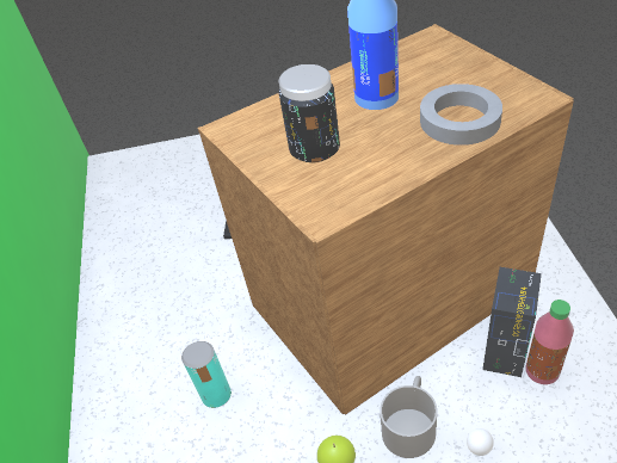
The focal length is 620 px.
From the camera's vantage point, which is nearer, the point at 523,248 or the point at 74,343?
the point at 523,248

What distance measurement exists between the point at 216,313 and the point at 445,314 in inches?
18.16

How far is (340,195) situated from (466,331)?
0.470 metres

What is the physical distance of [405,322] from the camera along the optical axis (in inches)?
38.79

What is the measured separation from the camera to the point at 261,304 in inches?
46.11

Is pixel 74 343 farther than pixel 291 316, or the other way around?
pixel 74 343

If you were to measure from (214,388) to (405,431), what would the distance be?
0.328 meters

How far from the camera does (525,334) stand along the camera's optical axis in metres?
0.966

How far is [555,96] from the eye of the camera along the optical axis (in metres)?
0.914

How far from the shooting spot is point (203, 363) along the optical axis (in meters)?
1.001

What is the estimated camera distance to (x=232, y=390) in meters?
1.112

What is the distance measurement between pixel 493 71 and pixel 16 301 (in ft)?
2.746

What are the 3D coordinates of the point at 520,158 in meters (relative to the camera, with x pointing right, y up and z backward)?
(0.314, 0.109, -0.907)

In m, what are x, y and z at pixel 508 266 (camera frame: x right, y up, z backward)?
(0.358, -0.062, -1.086)

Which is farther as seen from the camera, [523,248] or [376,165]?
[523,248]

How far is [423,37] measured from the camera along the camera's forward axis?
1.077 meters

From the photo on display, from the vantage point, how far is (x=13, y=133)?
120.9 centimetres
